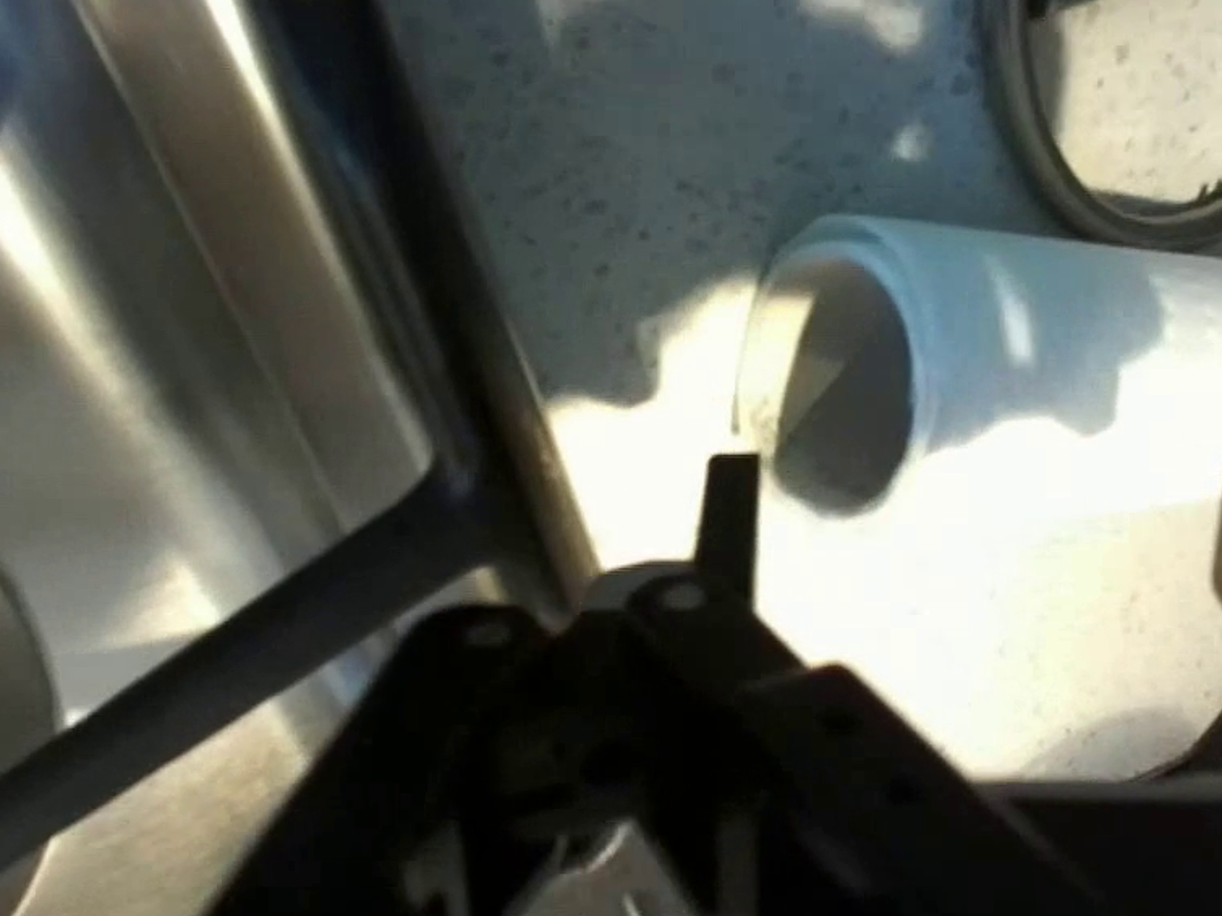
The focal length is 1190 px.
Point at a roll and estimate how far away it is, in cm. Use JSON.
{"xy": [1001, 379], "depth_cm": 17.9}
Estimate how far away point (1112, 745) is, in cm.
34.6
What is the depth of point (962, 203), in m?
0.225
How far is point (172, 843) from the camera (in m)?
0.201
